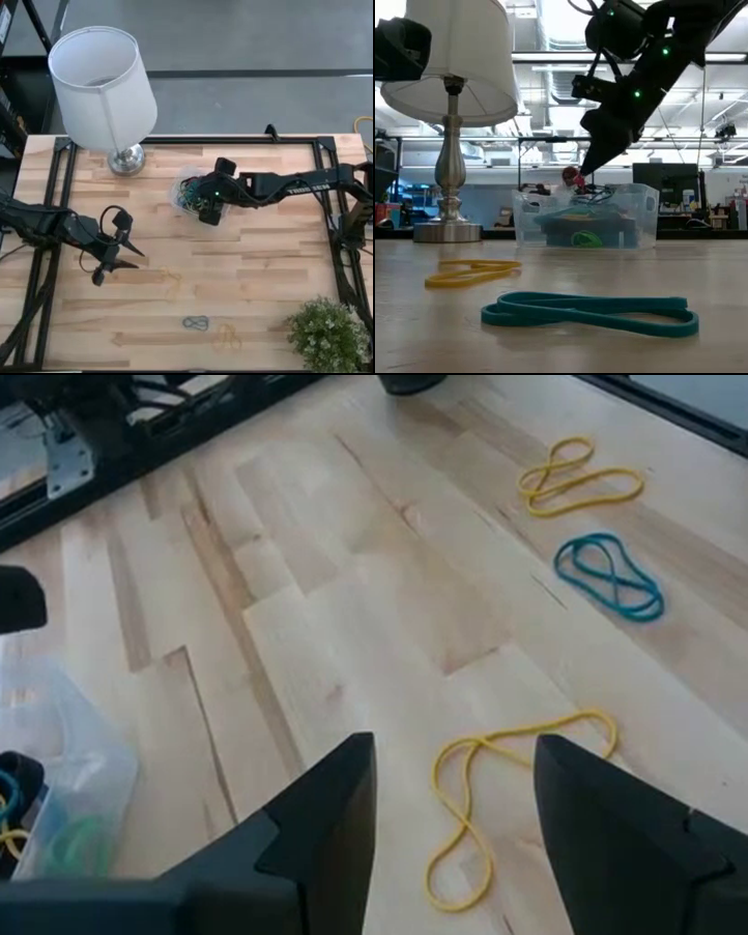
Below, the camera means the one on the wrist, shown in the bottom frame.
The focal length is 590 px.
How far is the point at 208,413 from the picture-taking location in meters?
0.599

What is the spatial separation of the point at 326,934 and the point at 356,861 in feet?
0.052

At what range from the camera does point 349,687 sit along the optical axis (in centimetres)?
33.9

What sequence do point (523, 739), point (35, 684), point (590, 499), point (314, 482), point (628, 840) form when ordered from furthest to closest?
point (314, 482) → point (35, 684) → point (590, 499) → point (523, 739) → point (628, 840)

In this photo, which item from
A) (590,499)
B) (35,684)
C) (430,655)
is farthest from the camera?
(35,684)

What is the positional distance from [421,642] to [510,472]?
0.516 ft

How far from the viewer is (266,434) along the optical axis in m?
0.571

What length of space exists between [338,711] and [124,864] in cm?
13.6

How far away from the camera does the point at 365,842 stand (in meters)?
0.090

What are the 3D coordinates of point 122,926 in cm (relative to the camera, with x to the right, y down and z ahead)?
(-1.5, 1.6, 3.6)

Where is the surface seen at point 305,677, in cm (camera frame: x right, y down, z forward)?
(-4.1, 1.4, 35.5)

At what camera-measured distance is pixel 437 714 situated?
0.307 m

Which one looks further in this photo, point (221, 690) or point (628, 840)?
point (221, 690)

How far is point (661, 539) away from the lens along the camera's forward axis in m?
0.327

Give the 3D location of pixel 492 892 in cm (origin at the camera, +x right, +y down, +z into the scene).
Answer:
(4.9, 9.9, 24.2)

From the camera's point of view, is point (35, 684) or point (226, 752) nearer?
point (226, 752)

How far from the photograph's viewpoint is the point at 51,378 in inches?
20.64

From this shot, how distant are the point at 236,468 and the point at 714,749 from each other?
46.0 centimetres

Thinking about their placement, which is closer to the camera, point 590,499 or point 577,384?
point 590,499

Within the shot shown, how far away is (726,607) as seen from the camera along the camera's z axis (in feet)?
0.939

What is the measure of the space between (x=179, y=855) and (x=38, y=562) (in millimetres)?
378

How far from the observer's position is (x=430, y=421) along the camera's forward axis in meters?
0.488

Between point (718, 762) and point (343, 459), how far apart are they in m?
0.371
